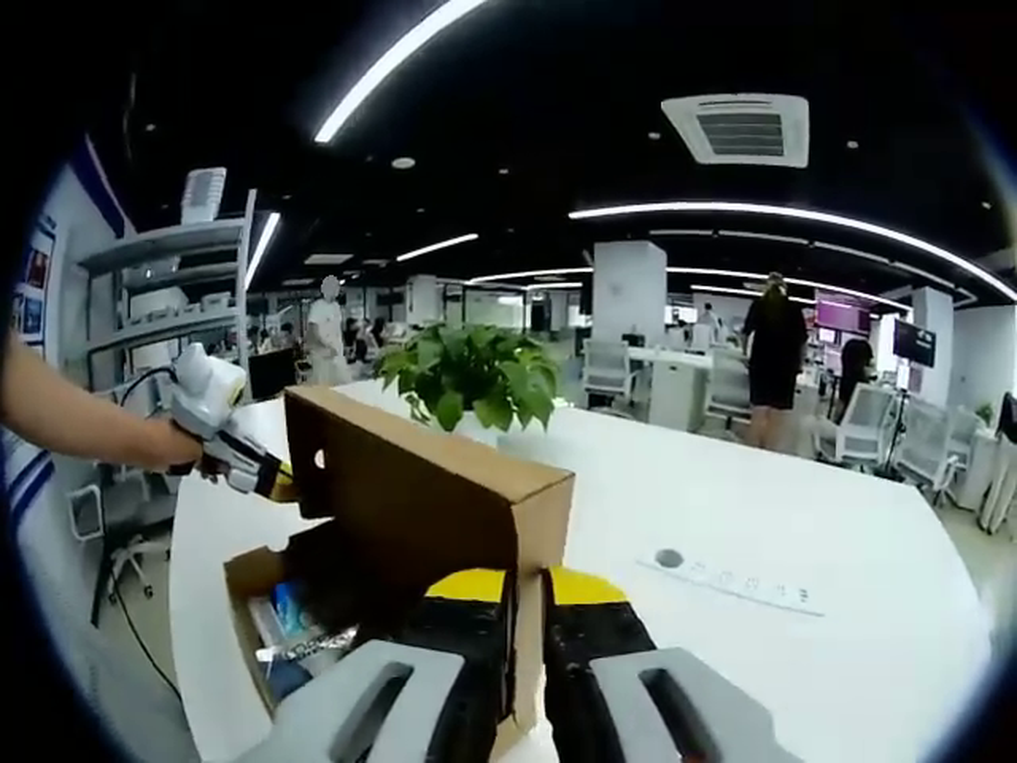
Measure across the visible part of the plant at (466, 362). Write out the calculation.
True size ≈ 15.3 cm
Opposite edges: (466, 326), (466, 410)
Size in pixels = 410 - 326 = 84 px
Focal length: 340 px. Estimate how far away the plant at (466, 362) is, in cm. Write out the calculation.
Distance from the camera = focal length * true size / size in pixels = 340 * 15.3 / 84 = 61.9 cm
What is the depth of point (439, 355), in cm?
54.9
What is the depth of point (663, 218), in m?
4.04
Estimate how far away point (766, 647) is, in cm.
22.1
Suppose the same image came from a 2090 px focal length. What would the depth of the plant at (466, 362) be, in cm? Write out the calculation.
Distance from the camera = focal length * true size / size in pixels = 2090 * 15.3 / 84 = 380.7 cm
